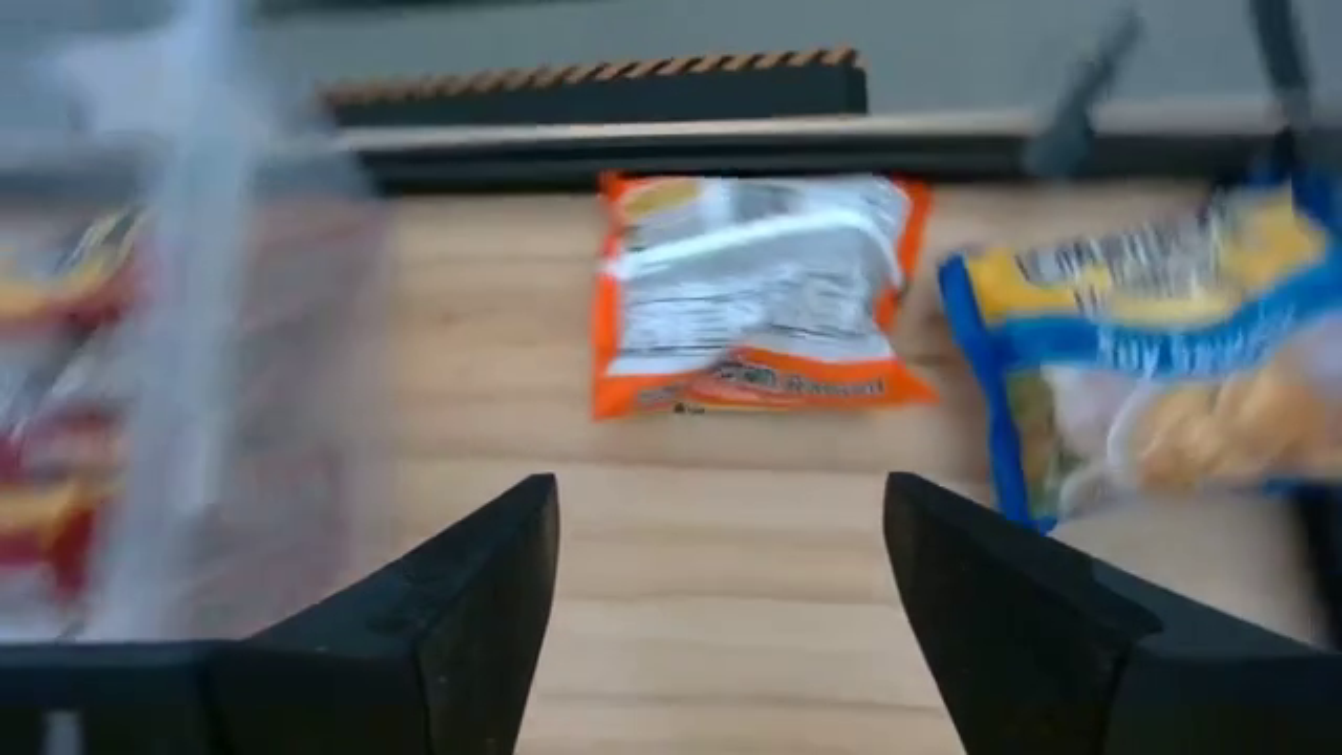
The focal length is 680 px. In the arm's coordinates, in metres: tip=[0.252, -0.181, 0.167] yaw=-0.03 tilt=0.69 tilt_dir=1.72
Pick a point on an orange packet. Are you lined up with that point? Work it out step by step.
Orange packet: pixel (755, 294)
Spot straight below the gripper: (755, 563)
Offset right in the image ≈ 0.004 m
Offset up in the image ≈ 0.103 m
Image right, in the arm's axes = (cos(yaw), sin(yaw)) = (cos(-0.03), sin(-0.03)) = (1.000, -0.030)
Image up, in the arm's axes = (-sin(yaw), cos(yaw)) = (0.030, 1.000)
Move = offset right × image right + offset up × image up = 0.004 × (1.000, -0.030) + 0.103 × (0.030, 1.000) = (0.007, 0.103) m
Goal = tip + move = (0.252, -0.181) + (0.007, 0.103) = (0.259, -0.078) m
Distance to move = √(0.007² + 0.103²) = 0.103 m
Lined up (within 0.02 m)? 0.103 ≥ 0.02, so no
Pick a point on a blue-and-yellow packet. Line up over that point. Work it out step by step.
Blue-and-yellow packet: pixel (1143, 368)
Spot straight below the gripper: (755, 563)
Offset right in the image ≈ 0.143 m
Offset up in the image ≈ 0.065 m
Image right, in the arm's axes = (cos(yaw), sin(yaw)) = (cos(-0.03), sin(-0.03)) = (1.000, -0.030)
Image up, in the arm's axes = (-sin(yaw), cos(yaw)) = (0.030, 1.000)
Move = offset right × image right + offset up × image up = 0.143 × (1.000, -0.030) + 0.065 × (0.030, 1.000) = (0.145, 0.061) m
Goal = tip + move = (0.252, -0.181) + (0.145, 0.061) = (0.397, -0.120) m
Distance to move = √(0.145² + 0.061²) = 0.157 m
Lined up already (within 0.02 m)? 0.157 ≥ 0.02, so no
